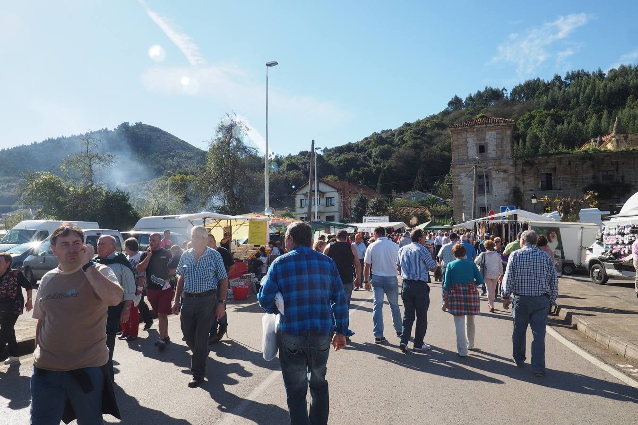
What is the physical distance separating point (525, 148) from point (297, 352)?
7563cm

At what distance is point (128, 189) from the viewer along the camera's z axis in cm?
6912

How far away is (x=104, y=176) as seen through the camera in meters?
38.2

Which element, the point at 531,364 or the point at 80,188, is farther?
the point at 80,188

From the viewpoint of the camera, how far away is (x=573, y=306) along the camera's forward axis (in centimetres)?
1073

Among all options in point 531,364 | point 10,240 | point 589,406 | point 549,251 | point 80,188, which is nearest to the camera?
point 589,406

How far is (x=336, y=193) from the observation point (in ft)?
211

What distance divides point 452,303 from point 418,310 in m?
0.53

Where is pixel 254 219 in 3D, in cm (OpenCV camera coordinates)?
(-268, 30, 1816)

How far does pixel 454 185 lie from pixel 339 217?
2299cm

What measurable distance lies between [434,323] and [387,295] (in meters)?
2.18

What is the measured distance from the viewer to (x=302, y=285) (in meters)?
3.47

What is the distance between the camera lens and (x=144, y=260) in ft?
23.5

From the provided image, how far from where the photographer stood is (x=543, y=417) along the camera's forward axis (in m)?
4.23

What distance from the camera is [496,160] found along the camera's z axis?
4366 cm

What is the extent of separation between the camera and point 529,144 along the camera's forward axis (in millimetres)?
71438

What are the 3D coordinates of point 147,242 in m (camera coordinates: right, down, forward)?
(-6.80, 1.21, 17.30)

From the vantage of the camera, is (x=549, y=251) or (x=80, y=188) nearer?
(x=549, y=251)

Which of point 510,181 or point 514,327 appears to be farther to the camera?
point 510,181

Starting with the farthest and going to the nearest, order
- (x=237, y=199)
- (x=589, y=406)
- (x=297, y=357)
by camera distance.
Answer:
1. (x=237, y=199)
2. (x=589, y=406)
3. (x=297, y=357)

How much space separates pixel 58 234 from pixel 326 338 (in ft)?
6.87

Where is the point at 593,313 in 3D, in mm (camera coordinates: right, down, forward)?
(6105, 2252, 9703)

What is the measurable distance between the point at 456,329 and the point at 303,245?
393 centimetres
